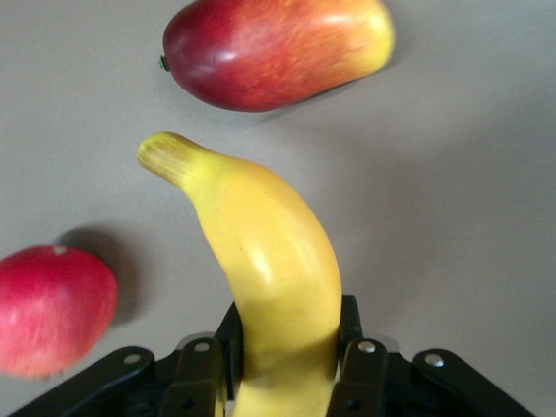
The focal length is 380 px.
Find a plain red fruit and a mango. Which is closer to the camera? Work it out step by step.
Plain red fruit: at (49, 309), depth ≈ 21.5 cm
Mango: at (277, 39), depth ≈ 18.1 cm
Comparison: 18.1 < 21.5
Closer: mango
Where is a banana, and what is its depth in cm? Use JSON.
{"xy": [267, 260], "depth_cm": 12.6}
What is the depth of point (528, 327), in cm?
25.6
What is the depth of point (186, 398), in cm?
8.6
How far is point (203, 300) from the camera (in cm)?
27.2
